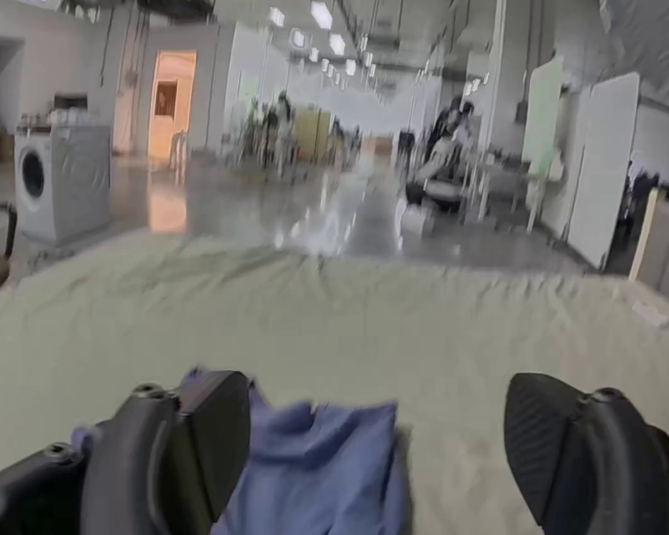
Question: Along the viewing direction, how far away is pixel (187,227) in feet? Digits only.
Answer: 9.7

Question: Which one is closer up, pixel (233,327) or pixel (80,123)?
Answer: pixel (233,327)

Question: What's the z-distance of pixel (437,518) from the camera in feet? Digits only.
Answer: 1.2

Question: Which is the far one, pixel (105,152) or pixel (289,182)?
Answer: pixel (289,182)

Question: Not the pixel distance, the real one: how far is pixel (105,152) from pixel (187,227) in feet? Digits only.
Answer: 3.1

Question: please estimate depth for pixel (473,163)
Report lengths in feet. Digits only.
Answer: 13.6

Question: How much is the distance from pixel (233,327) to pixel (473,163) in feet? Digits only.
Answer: 13.7

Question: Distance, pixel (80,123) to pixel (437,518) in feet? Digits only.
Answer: 9.2

